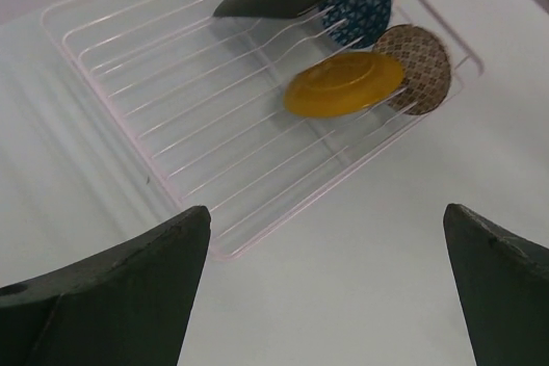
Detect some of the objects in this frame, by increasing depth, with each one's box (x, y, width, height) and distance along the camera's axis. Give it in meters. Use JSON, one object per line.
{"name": "yellow bowl", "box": [284, 52, 119, 65], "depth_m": 0.463}
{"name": "brown speckled coaster", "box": [373, 25, 78, 90], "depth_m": 0.500}

